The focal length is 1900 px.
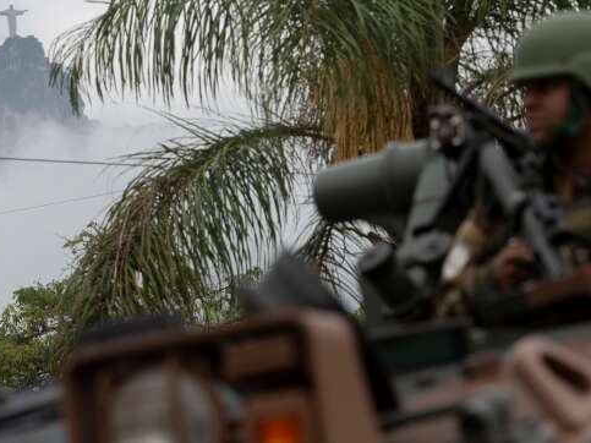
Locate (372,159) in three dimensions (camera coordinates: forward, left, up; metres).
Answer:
(6.52, -0.26, 0.21)

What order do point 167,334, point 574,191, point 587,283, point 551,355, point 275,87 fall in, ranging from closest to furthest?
point 167,334 < point 551,355 < point 587,283 < point 574,191 < point 275,87

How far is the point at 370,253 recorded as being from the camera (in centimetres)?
531

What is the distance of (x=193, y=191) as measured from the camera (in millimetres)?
13603

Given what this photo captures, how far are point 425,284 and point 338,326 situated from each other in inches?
94.3

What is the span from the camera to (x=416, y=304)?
496cm

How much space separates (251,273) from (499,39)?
2.50m

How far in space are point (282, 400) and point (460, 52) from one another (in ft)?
36.7

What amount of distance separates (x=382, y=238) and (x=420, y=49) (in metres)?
1.34

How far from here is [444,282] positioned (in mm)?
4913

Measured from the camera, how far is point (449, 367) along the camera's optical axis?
148 inches

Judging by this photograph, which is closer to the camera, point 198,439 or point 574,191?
point 198,439

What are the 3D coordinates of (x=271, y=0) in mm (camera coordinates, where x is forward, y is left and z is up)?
(12875, 166, 1495)

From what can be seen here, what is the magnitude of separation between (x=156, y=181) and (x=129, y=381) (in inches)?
440

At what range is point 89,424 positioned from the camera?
9.27ft

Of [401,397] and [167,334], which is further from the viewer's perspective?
[401,397]

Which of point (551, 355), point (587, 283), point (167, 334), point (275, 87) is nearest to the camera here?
point (167, 334)

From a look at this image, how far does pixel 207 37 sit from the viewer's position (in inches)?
526

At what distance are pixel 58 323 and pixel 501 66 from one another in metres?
3.96

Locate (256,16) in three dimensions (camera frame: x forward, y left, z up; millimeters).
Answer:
(13024, 268, 1404)

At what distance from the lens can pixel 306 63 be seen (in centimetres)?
1259

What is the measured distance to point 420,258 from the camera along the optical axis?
17.4 feet

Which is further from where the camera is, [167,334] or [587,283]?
[587,283]
